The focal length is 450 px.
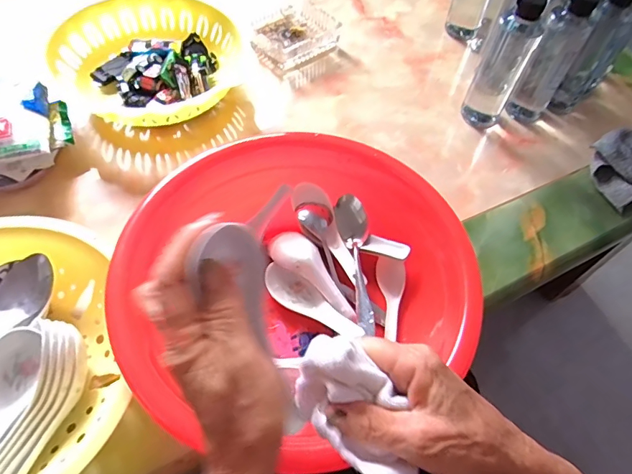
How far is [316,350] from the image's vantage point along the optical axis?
26.4 centimetres

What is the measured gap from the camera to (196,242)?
0.786ft

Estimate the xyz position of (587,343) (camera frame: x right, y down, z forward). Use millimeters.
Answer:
(661, 260, 1072)

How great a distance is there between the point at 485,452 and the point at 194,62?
1.856ft

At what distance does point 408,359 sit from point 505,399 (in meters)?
1.113

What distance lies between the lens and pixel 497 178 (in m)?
0.567

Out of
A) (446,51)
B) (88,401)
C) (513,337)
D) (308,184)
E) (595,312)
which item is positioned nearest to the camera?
(88,401)

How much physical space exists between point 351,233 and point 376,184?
2.38 inches

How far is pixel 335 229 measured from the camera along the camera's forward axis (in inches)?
18.75

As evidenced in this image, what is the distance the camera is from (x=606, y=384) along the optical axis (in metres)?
1.093

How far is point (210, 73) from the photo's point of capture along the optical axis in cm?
62.4

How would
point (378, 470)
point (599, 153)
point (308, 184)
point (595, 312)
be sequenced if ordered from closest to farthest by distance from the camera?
1. point (378, 470)
2. point (308, 184)
3. point (599, 153)
4. point (595, 312)

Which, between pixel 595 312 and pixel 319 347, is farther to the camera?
pixel 595 312

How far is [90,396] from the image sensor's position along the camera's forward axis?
405 millimetres

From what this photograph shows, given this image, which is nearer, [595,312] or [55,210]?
[55,210]

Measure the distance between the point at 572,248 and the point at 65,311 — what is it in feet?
1.781

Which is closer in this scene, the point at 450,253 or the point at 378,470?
the point at 378,470

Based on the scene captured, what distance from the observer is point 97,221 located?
504mm

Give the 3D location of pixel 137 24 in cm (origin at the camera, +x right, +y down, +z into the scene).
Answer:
(-25.0, -29.8, 64.0)

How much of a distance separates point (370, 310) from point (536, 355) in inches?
36.03

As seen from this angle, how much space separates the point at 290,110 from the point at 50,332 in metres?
0.417

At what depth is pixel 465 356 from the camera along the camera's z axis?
14.51 inches

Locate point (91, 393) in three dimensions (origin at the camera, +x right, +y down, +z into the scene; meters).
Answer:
(-0.195, 0.137, 0.407)
